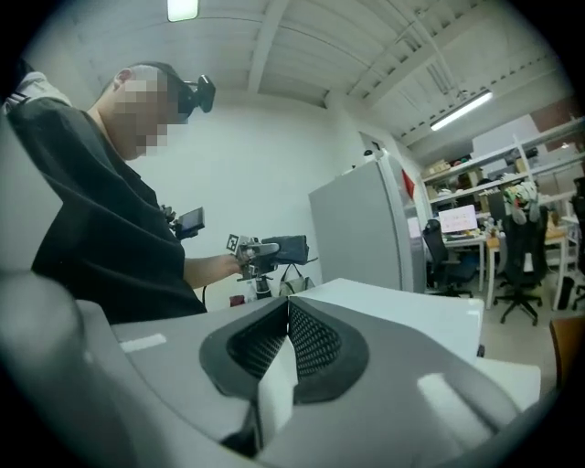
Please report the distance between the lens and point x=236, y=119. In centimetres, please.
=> About 91.2 cm from the camera.
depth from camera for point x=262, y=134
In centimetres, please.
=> That's 97.9 cm.
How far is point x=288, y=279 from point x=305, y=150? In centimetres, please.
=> Roughly 104.8 cm in a straight line.
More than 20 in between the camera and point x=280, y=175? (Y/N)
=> Y
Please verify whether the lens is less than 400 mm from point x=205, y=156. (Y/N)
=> N
